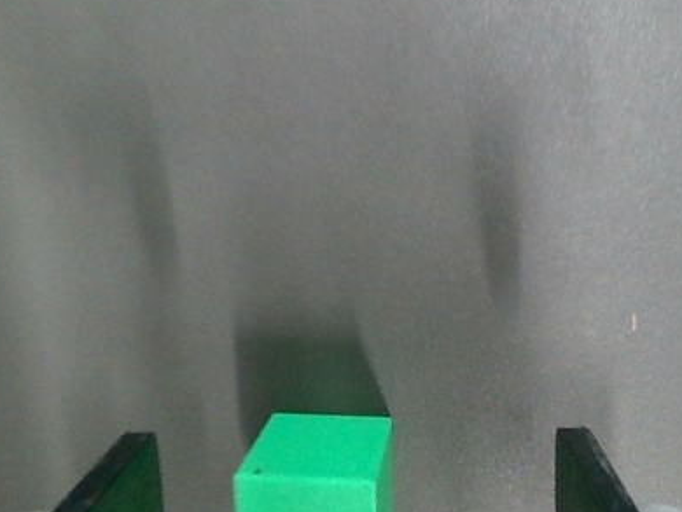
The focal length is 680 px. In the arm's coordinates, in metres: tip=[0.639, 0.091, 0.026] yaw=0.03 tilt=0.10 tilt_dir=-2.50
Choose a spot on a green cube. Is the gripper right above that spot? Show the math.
Green cube: pixel (315, 511)
Where the gripper would land: (359, 475)
Gap right in the image ≈ -0.009 m
Gap up in the image ≈ -0.004 m
Image right, in the arm's axes = (cos(yaw), sin(yaw)) = (cos(0.03), sin(0.03)) = (1.000, 0.030)
Image up, in the arm's axes = (-sin(yaw), cos(yaw)) = (-0.030, 1.000)
Move = gap right * image right + gap up * image up = -0.009 * (1.000, 0.030) + (-0.004) * (-0.030, 1.000) = (-0.009, -0.004) m
New position = tip + move = (0.639, 0.091) + (-0.009, -0.004) = (0.630, 0.087) m
Distance to move = sqrt((-0.009)^2 + (-0.004)^2) = 0.010 m
Lined up (within 0.02 m)? 0.010 < 0.02, so yes
